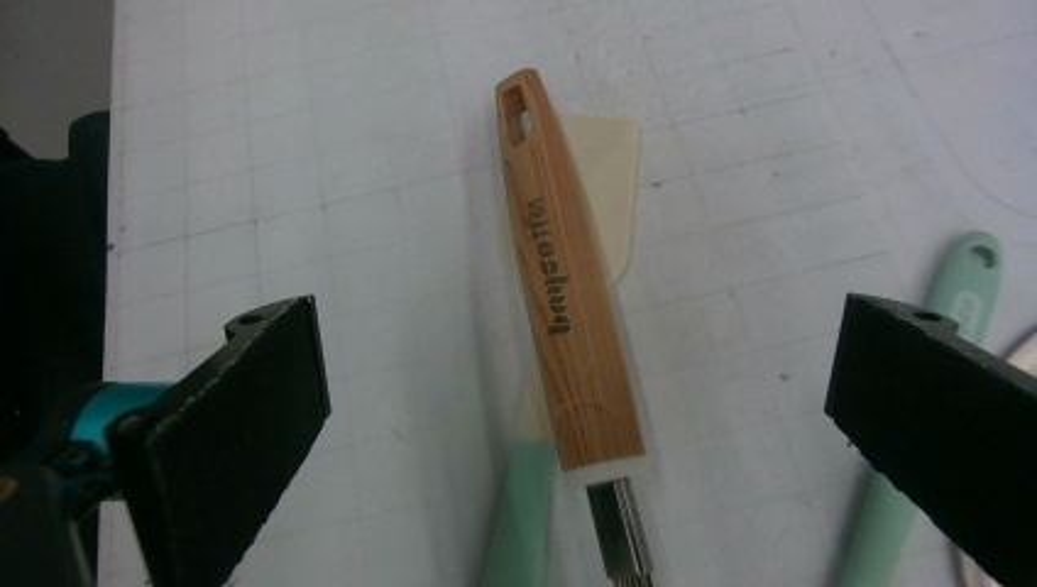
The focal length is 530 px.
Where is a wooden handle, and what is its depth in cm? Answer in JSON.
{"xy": [580, 358], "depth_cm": 12.7}
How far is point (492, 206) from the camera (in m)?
0.172
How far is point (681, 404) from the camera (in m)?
0.149
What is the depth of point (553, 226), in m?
0.140
